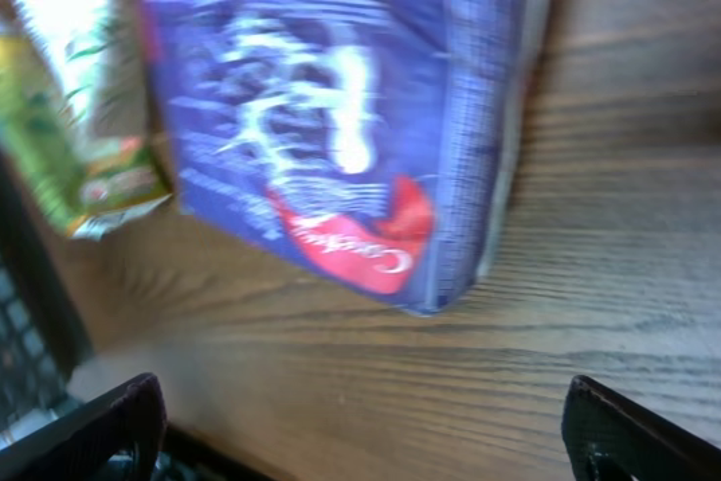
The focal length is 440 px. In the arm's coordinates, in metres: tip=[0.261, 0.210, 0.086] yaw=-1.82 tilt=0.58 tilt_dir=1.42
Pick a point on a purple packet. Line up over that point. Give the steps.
Purple packet: at (337, 135)
Spot straight below the gripper: (448, 296)
Error right in the picture ≈ -0.031 m
Error up in the picture ≈ 0.047 m
Picture right, in the arm's axes = (cos(yaw), sin(yaw)) = (cos(-1.82), sin(-1.82)) = (-0.247, -0.969)
Picture up, in the arm's axes = (-sin(yaw), cos(yaw)) = (0.969, -0.247)
Move = error right × picture right + error up × picture up = -0.031 × (-0.247, -0.969) + 0.047 × (0.969, -0.247) = (0.053, 0.018) m
New position = tip + move = (0.261, 0.210) + (0.053, 0.018) = (0.314, 0.228) m
Distance to move = √(0.053² + 0.018²) = 0.056 m
Lined up before the move (within 0.02 m)? 0.056 ≥ 0.02, so no
